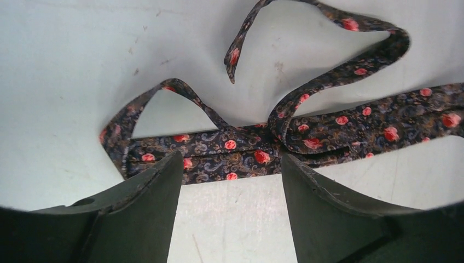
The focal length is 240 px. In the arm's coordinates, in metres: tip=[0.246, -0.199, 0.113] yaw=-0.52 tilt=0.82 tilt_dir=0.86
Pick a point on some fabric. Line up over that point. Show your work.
Fabric: at (231, 153)
Where the gripper would land: (211, 140)
Offset right in the image ≈ 0.021 m
Offset up in the image ≈ -0.014 m
Image right, in the arm's axes = (cos(yaw), sin(yaw)) = (cos(-0.52), sin(-0.52)) = (0.868, -0.497)
Image up, in the arm's axes = (-sin(yaw), cos(yaw)) = (0.497, 0.868)
Move = offset right × image right + offset up × image up = 0.021 × (0.868, -0.497) + (-0.014) × (0.497, 0.868) = (0.011, -0.023) m
Target = tip + move = (0.246, -0.199) + (0.011, -0.023) = (0.257, -0.222) m
Distance to move = √(0.011² + (-0.023)²) = 0.025 m
Lined up before moving (within 0.02 m)? 0.025 ≥ 0.02, so no
